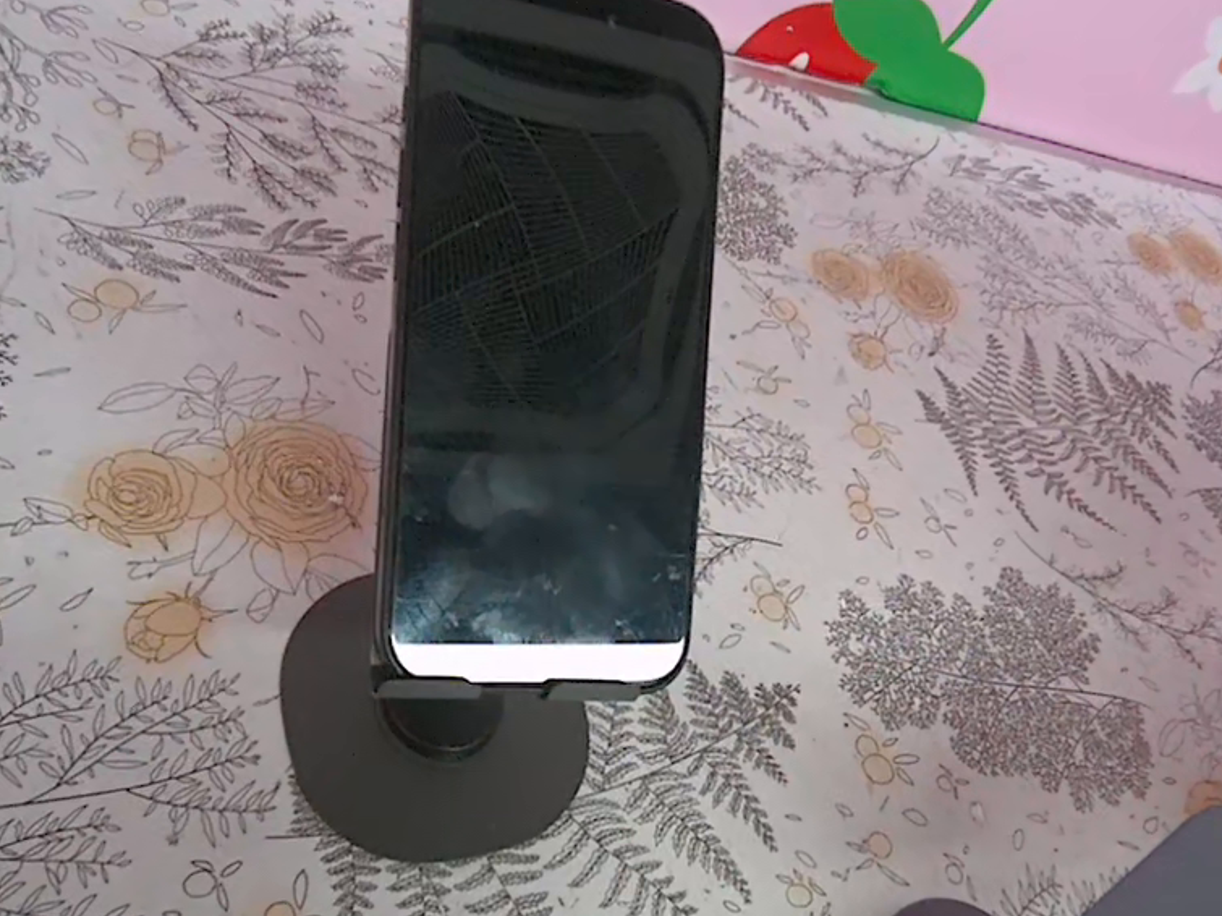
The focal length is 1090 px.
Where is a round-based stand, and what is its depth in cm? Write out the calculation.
Position in the image: (424, 777)
Opposite edges: (282, 662), (550, 823)
Size in pixels = sqrt((550 - 282)^2 + (823 - 662)^2) = 313 px
True size ≈ 8.0 cm
Depth = focal length * true size / size in pixels = 1090 * 8.0 / 313 = 27.9 cm
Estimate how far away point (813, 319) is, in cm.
42.3
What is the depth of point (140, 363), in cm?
30.7
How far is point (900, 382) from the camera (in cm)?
42.4
